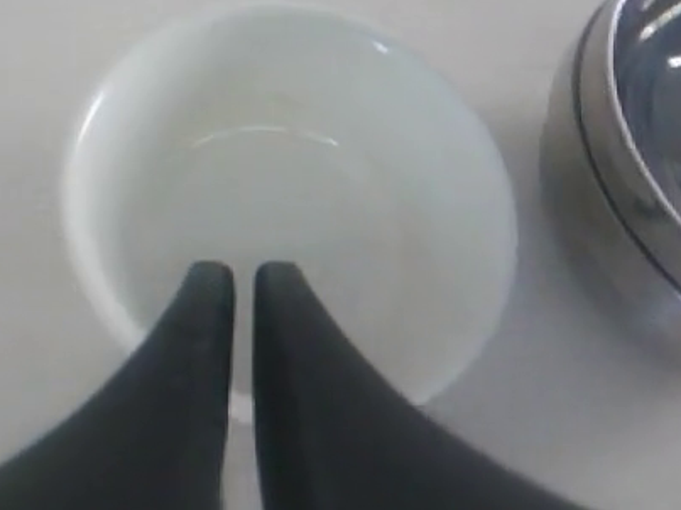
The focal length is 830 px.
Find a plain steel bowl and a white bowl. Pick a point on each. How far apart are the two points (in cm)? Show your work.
Plain steel bowl: pixel (676, 129), depth ≈ 27.4 cm
White bowl: pixel (262, 132), depth ≈ 28.4 cm
Offset across the image ≈ 13.5 cm
Depth offset = 28.4 - 27.4 = 1.0 cm
Total distance = √(offset across the image² + depth offset²) = √(13.5² + 1.0²) = 13.5 cm
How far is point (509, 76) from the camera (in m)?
0.33
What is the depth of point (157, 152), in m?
0.26
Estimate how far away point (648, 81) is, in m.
0.28
